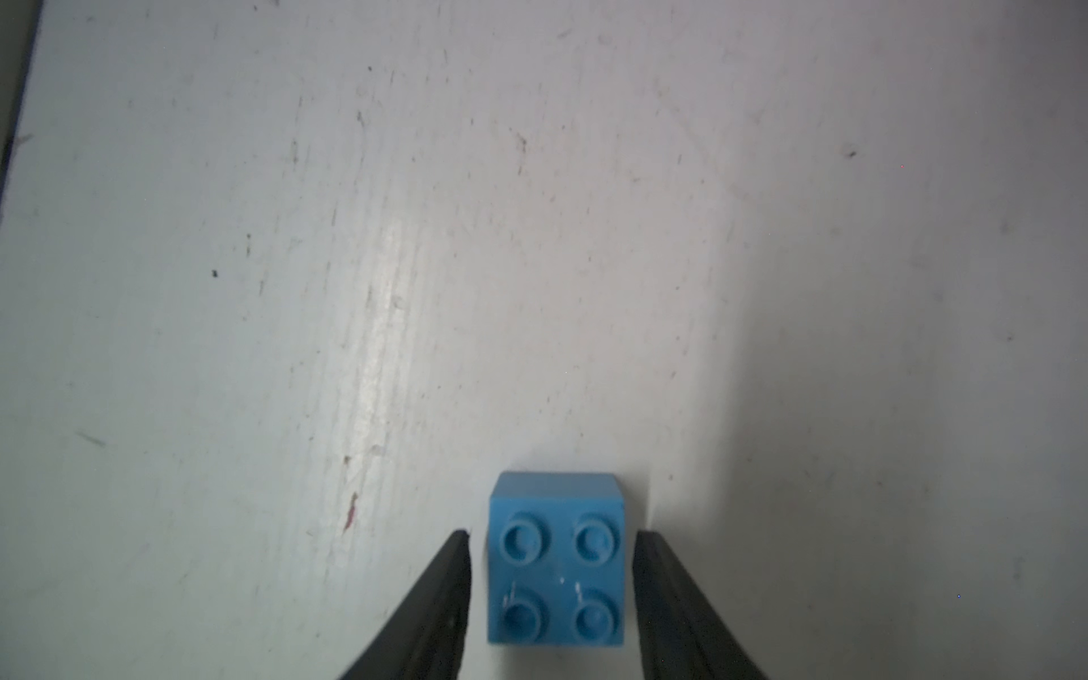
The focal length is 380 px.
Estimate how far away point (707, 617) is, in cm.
6.8
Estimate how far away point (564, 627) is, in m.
0.086
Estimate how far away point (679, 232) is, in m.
0.112
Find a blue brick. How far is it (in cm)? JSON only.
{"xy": [557, 513], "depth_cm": 8.8}
